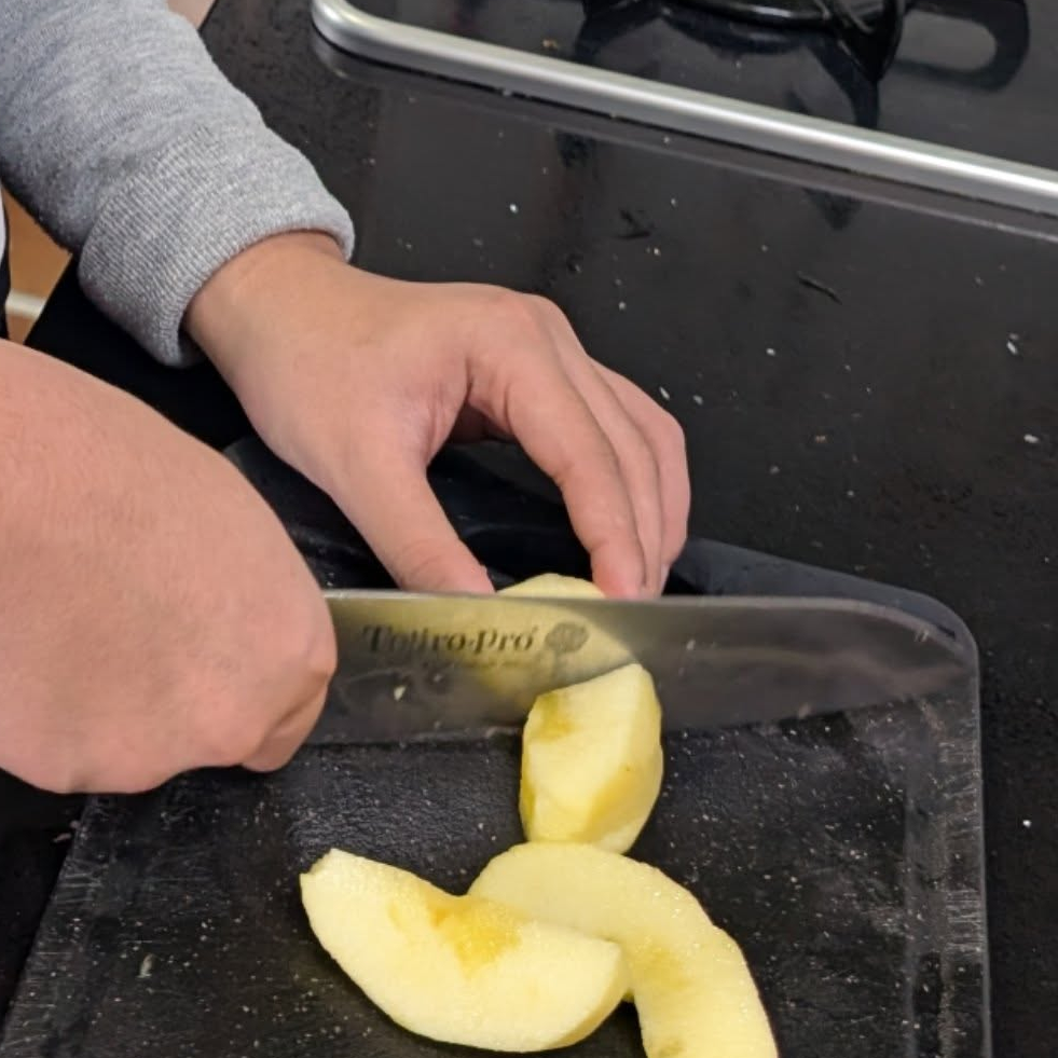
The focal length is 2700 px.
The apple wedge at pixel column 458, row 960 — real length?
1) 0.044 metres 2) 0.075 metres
2)
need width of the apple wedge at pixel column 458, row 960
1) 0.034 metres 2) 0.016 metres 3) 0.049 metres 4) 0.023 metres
1)
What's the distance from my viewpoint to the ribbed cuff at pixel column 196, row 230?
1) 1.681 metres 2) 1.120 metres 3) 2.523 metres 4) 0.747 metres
4)
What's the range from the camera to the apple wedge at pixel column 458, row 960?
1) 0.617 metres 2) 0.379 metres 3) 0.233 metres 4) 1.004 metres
1)
